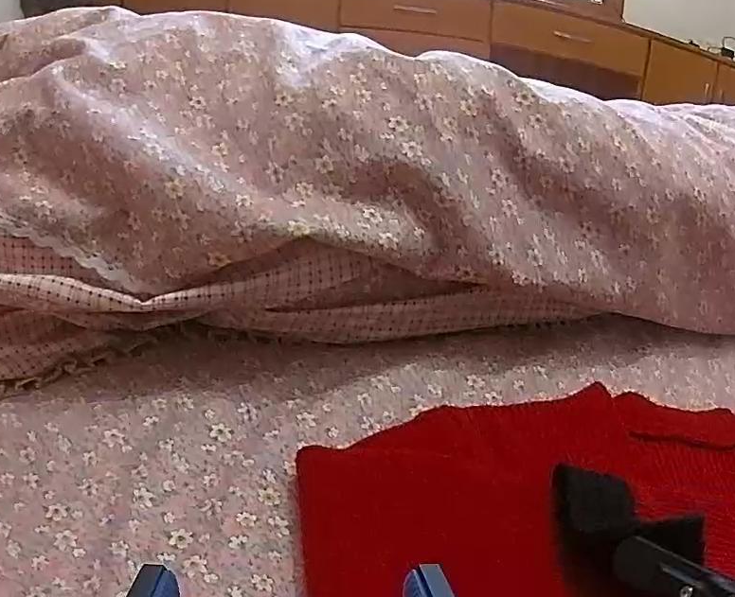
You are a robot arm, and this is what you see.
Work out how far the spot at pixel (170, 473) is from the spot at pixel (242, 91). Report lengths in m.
0.244 m
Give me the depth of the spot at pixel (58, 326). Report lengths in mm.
338 mm
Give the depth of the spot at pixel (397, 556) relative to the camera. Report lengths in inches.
9.0 in
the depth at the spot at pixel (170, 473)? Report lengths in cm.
27.6 cm
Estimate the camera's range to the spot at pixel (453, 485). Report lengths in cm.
26.4 cm
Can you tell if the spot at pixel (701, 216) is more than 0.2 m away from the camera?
Yes
